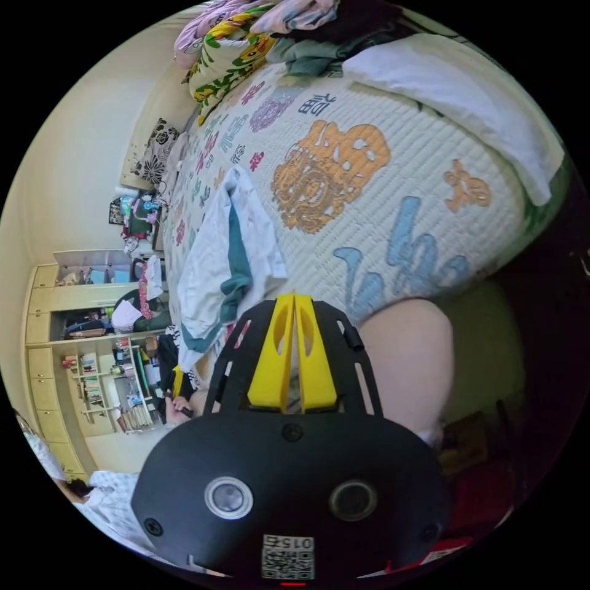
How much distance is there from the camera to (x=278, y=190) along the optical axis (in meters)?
0.26

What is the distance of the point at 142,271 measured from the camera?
1500 millimetres

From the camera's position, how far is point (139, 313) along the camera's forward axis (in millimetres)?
1415

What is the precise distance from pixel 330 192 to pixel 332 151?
0.226ft

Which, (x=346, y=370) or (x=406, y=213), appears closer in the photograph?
(x=346, y=370)

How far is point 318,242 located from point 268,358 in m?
0.18

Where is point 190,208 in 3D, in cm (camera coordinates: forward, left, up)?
(59.0, 42.9, 37.6)

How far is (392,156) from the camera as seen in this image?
0.14 meters

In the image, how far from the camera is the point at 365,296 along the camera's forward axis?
0.18 metres

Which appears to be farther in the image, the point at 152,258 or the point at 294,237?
the point at 152,258

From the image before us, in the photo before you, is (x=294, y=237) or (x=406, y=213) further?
(x=294, y=237)

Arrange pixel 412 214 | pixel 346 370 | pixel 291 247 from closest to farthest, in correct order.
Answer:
pixel 346 370 → pixel 412 214 → pixel 291 247

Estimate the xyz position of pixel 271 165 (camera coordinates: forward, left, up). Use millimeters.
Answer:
(264, 41, 247)

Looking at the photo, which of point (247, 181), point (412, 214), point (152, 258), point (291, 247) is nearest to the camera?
point (412, 214)

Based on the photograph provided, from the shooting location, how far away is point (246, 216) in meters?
0.32

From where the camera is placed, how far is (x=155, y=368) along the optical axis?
2.00m

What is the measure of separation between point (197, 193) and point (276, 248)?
1.780ft

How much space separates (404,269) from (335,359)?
0.14 metres

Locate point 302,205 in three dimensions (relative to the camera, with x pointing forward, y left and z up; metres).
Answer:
(0.227, -0.013, 0.132)

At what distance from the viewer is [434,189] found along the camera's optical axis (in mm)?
121

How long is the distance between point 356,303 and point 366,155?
186 mm

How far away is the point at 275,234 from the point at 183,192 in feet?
2.92

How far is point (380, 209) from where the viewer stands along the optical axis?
0.526 ft
